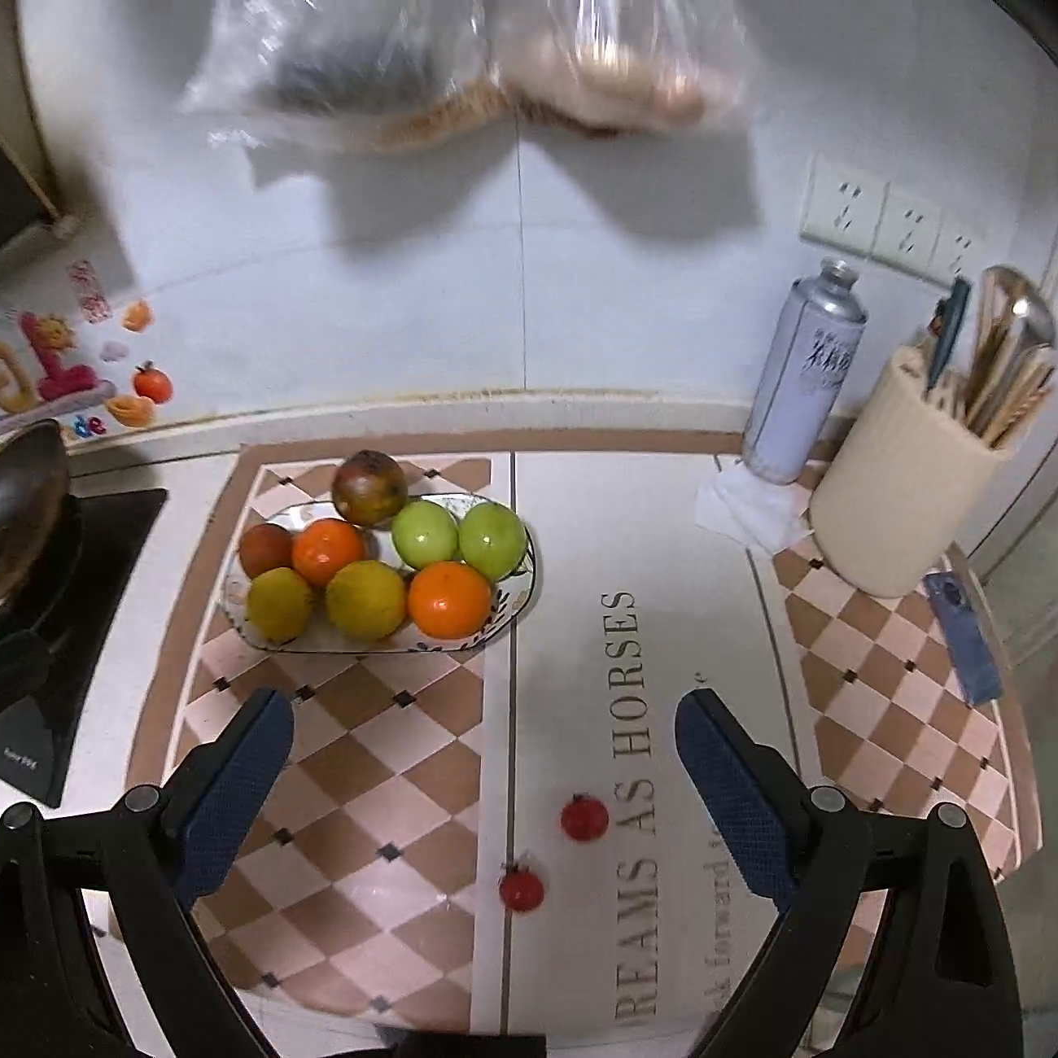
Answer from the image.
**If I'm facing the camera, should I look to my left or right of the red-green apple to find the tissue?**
left

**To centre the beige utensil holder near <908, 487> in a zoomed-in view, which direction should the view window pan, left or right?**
right

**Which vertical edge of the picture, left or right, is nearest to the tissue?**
right

